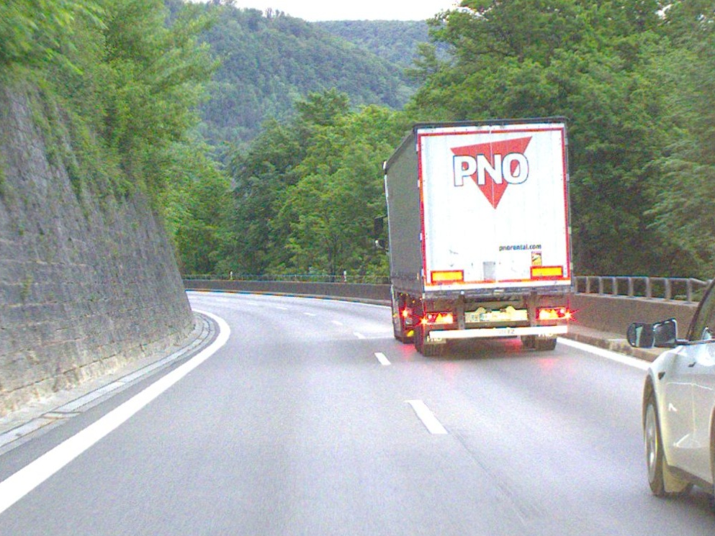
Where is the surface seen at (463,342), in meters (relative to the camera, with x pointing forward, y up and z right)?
(42.80, -1.28, 1.84)

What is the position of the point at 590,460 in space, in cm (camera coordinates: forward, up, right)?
(2079, -161, 196)

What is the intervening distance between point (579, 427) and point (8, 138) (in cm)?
1156

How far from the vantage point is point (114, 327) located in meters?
40.7

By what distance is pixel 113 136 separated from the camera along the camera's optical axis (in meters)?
49.5

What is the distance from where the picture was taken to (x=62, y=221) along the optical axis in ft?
123

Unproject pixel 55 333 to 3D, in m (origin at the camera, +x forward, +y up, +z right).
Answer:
(32.30, -0.85, -3.96)

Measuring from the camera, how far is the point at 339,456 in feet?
68.7

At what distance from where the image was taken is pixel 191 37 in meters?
59.6

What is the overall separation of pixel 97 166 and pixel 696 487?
30.5 meters

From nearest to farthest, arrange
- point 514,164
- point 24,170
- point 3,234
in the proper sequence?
point 3,234
point 24,170
point 514,164

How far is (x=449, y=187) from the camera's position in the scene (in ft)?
133

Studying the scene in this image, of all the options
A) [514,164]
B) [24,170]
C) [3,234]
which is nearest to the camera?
[3,234]

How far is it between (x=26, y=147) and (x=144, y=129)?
1955cm

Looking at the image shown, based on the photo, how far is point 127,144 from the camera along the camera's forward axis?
5449 centimetres

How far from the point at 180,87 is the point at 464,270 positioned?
2149 centimetres

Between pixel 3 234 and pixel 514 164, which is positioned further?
pixel 514 164

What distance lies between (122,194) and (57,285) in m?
15.2

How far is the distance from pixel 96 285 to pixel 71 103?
527 centimetres

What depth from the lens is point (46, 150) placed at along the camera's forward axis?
38.6m

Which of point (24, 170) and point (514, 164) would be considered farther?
point (514, 164)

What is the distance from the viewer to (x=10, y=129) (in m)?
34.0
